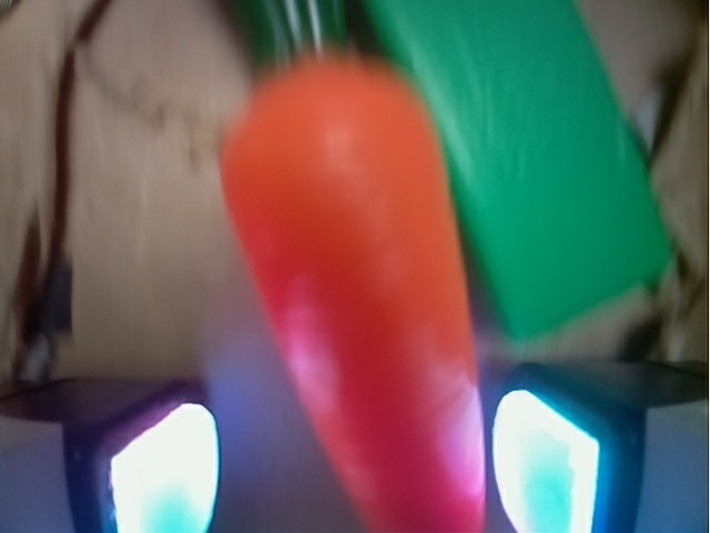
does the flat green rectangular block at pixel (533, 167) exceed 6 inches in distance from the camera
No
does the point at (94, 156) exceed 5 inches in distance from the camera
No
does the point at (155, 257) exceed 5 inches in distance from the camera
No
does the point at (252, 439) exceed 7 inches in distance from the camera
No
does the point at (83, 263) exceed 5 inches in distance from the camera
No
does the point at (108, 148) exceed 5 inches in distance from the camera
No
